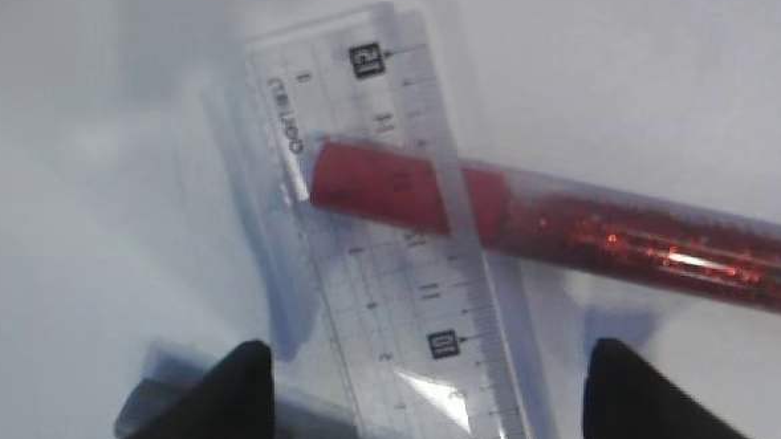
- Suppose a robot drags the red glitter glue @ (627, 236) a little to the right. Relative to the image, is that toward the centre or away from the centre?
- Away from the centre.
- Would cropping away the right half of this picture keep the red glitter glue @ (627, 236) in view?
- No.
